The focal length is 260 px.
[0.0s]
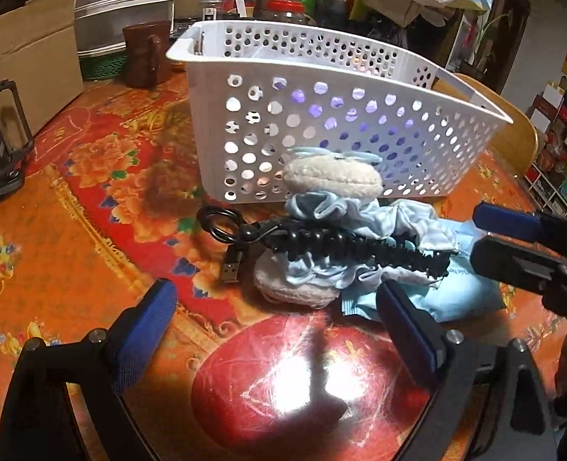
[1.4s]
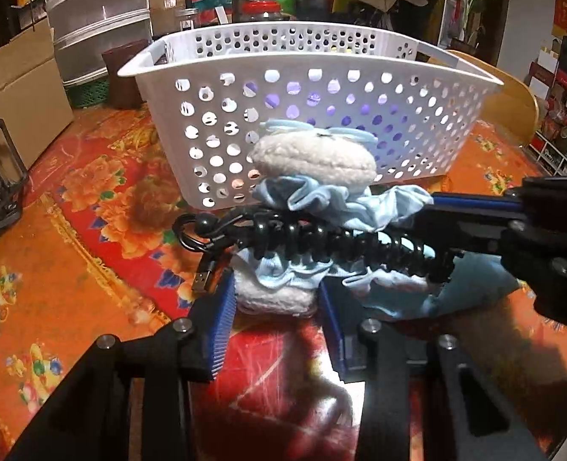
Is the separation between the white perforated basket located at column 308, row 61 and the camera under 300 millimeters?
yes
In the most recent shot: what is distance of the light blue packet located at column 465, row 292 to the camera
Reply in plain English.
Depth: 128 millimeters.
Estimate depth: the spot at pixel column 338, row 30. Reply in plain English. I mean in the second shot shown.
It's 259 millimeters away.
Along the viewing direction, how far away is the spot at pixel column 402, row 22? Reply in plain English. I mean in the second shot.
It's roughly 706 millimeters from the lens.
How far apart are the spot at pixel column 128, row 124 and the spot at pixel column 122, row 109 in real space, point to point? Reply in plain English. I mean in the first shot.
About 56 millimeters, straight-line.
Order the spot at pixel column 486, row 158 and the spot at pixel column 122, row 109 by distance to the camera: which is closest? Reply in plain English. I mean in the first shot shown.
The spot at pixel column 122, row 109 sits closer.
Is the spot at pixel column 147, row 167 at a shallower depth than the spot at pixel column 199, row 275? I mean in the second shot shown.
no
